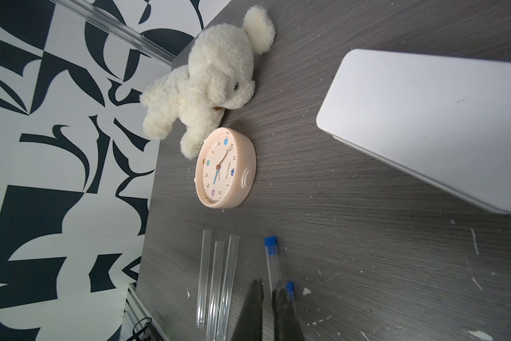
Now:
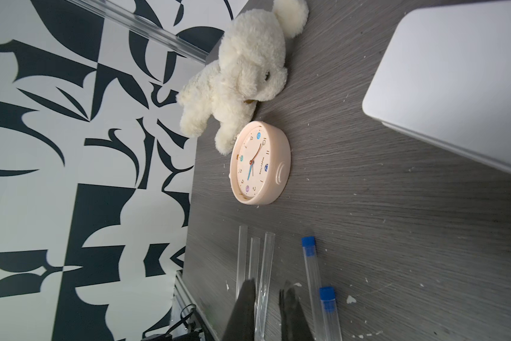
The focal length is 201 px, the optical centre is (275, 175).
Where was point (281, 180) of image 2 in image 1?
[246, 184]
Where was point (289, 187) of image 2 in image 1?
[254, 191]
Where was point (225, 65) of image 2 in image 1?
[195, 72]
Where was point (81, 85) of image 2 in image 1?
[20, 74]
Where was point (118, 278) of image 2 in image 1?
[54, 296]
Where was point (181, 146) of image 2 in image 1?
[141, 149]
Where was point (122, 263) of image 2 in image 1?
[61, 278]
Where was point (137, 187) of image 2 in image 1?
[86, 191]
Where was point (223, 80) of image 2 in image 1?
[192, 86]
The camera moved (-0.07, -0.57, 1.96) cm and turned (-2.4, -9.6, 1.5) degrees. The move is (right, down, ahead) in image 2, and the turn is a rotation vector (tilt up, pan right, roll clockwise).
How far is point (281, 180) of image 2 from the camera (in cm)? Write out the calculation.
Match in image 1: (246, 184)
Lens distortion: small
Without the rotation = (246, 184) rotated by (2.4, 9.6, -1.5) degrees = (280, 176)
Parallax in y = 176 - 180 = -4 px, too small to triangulate
Estimated depth: about 28.0 cm
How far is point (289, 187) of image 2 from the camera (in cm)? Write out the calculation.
Match in image 1: (254, 191)
Lens distortion: small
Without the rotation = (254, 191) rotated by (2.4, 9.6, -1.5) degrees = (288, 183)
Parallax in y = 183 - 187 = -4 px, too small to triangulate
Estimated depth: about 28.8 cm
